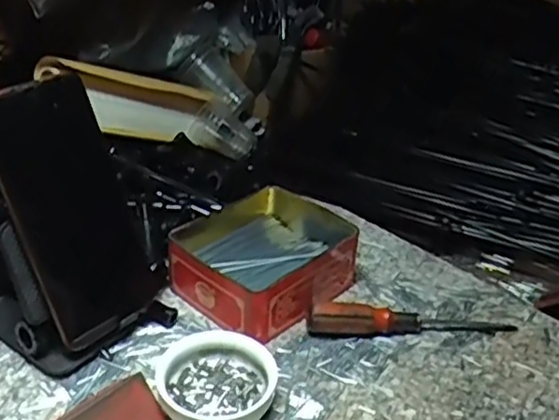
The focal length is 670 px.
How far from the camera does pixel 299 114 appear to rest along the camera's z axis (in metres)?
0.832

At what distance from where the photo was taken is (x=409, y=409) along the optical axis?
1.402 feet

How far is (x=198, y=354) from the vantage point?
44.1 cm

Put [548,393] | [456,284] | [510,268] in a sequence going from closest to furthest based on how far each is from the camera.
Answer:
[548,393] → [456,284] → [510,268]

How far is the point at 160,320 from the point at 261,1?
0.436 m

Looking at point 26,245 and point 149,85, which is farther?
point 149,85

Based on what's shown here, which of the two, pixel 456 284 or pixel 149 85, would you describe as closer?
pixel 456 284

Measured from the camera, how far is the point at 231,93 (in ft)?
2.562

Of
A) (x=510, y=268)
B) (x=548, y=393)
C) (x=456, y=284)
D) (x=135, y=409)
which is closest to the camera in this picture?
(x=135, y=409)

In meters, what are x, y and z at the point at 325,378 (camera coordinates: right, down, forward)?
(0.030, 0.112, 0.448)

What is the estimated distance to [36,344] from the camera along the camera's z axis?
1.408 feet

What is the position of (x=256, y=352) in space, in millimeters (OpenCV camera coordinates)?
(-15, 91, 429)

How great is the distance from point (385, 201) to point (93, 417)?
0.350 metres

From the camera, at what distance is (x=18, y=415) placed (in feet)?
1.337

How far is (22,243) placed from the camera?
1.343 ft

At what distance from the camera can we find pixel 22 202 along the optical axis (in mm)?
412

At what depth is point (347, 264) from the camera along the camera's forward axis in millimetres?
545

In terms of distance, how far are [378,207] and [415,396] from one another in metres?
0.232

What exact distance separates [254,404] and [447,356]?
14.9cm

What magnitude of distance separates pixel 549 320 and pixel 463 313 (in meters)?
0.065

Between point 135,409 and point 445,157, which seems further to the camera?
point 445,157

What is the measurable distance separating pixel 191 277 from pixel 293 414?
129 mm

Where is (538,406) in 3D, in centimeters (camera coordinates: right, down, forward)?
(16.7, 12.6, 43.5)
